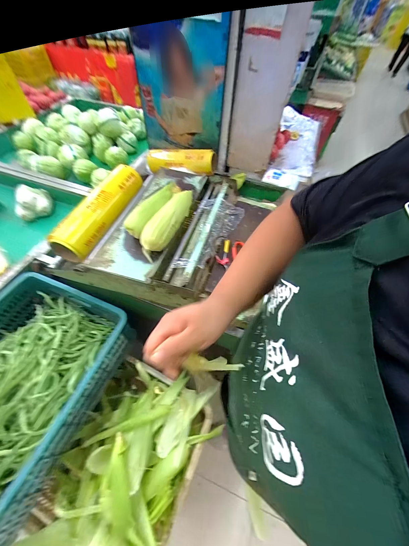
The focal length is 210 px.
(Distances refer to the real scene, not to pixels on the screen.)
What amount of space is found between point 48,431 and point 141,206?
59.3cm

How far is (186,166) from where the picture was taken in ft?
3.053

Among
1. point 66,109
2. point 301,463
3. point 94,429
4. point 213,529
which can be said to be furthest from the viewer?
point 66,109

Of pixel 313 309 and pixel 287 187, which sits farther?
pixel 287 187

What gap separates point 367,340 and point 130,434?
24.53 inches

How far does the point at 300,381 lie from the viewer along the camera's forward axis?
7.65 inches

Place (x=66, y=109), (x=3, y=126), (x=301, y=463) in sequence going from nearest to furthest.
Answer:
(x=301, y=463)
(x=3, y=126)
(x=66, y=109)

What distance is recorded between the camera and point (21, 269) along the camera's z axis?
717mm

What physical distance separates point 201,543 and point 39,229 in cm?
151.7

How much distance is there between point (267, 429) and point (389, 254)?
19.1cm

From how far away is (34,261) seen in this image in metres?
0.728

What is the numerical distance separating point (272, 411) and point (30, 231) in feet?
3.930

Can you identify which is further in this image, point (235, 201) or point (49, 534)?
point (235, 201)

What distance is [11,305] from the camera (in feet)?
2.257

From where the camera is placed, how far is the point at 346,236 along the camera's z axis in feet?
0.687

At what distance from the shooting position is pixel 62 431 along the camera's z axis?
527 mm

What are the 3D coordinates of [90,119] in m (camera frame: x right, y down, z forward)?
(-0.602, -0.804, 1.125)

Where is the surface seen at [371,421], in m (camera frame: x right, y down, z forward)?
(0.109, 0.097, 0.140)

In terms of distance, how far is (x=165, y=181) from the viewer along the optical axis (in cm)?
73.5

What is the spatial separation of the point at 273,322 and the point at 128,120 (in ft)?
4.938

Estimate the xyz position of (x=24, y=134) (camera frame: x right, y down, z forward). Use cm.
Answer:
(-98.1, -75.6, 116.8)

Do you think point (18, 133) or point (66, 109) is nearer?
point (18, 133)

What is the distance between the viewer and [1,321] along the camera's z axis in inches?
26.60
